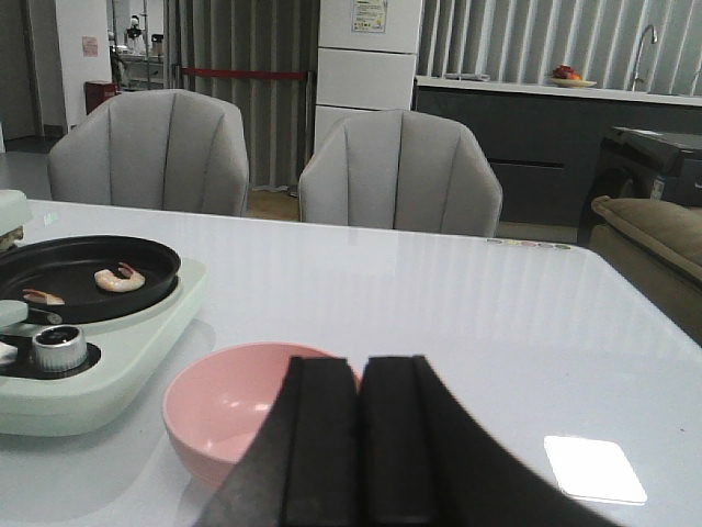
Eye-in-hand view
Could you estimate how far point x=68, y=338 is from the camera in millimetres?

372 mm

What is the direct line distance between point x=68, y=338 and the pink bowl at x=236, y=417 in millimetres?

131 mm

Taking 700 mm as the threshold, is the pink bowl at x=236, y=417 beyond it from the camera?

no

